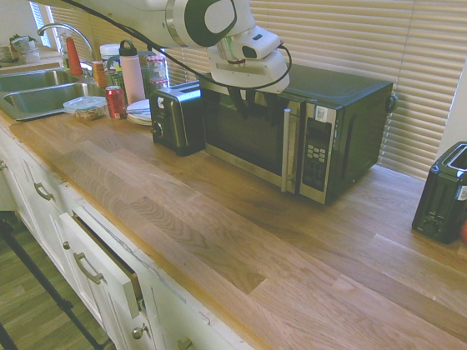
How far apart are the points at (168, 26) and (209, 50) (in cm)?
19.4
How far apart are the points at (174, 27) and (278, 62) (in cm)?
19.8
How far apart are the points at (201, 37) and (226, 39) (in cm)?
9.4
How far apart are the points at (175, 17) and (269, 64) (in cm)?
18.2
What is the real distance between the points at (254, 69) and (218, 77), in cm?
12.0
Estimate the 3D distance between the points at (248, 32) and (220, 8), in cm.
9.1
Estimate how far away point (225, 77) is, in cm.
72.8
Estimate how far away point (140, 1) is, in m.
0.56
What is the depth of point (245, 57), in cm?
62.2
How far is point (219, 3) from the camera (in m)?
0.53
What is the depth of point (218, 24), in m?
0.54
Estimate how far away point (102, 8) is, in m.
0.51
